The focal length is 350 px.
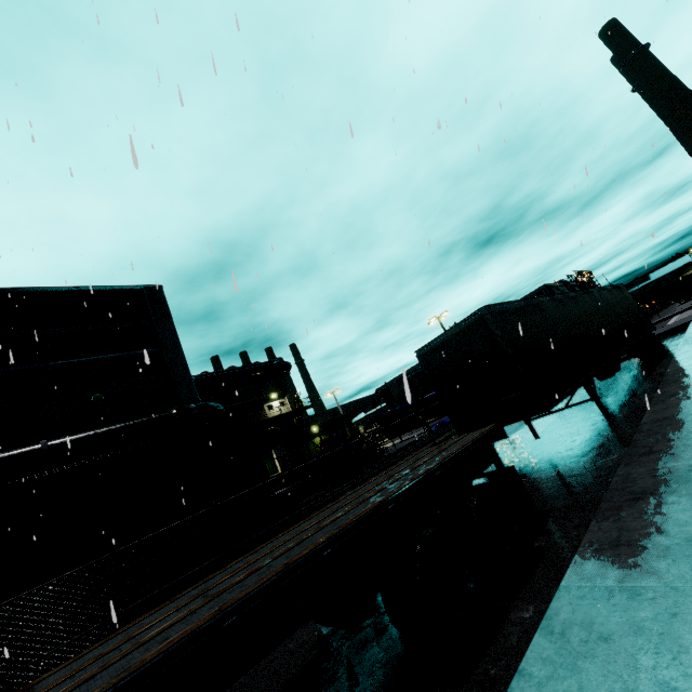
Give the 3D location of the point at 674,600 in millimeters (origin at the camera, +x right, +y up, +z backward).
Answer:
(2301, -1785, -2426)

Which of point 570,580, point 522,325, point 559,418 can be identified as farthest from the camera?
point 559,418

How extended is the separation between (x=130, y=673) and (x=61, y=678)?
137cm

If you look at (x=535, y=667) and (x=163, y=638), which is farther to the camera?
(x=163, y=638)

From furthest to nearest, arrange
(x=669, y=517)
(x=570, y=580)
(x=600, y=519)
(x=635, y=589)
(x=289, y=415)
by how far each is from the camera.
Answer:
(x=289, y=415)
(x=600, y=519)
(x=669, y=517)
(x=570, y=580)
(x=635, y=589)

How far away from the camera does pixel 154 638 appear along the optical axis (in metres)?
2.92

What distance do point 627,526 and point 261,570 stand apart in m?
3.79

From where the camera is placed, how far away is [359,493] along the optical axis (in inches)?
218

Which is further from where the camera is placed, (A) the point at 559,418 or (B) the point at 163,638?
(A) the point at 559,418

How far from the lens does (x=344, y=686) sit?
3.93m

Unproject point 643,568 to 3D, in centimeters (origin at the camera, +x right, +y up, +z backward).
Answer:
(247, -184, -286)

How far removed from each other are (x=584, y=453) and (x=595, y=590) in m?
6.12

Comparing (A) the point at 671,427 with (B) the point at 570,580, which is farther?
(A) the point at 671,427

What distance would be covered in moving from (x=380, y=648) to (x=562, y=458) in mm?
6275

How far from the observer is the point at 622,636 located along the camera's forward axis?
2342 mm

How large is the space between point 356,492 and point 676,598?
4192 mm

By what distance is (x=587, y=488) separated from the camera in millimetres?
6059

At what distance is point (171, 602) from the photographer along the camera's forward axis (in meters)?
4.02

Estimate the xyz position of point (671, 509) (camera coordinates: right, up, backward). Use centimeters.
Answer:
(326, -164, -346)

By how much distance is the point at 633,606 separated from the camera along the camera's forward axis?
2.54 metres

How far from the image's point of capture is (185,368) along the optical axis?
19.1m

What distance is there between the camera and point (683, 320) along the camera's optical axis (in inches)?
941

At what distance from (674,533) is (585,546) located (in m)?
0.75
